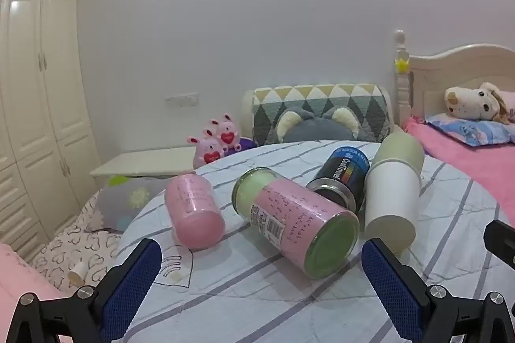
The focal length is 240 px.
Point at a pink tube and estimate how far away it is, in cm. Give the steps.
Location: (194, 210)
Edges: (170, 220), (216, 203)
Span in pixels = sqrt((216 - 170)^2 + (220 - 203)^2) = 49 px
Real span: about 5.2 cm
Depth = focal length * real span / span in pixels = 240 * 5.2 / 49 = 25.5 cm
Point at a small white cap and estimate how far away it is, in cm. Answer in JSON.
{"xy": [78, 273], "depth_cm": 68.9}
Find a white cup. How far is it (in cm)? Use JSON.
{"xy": [391, 202], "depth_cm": 20.4}
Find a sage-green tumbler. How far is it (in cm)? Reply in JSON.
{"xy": [403, 147], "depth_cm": 29.2}
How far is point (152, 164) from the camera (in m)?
1.329
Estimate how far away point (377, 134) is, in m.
1.023
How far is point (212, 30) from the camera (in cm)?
119.3
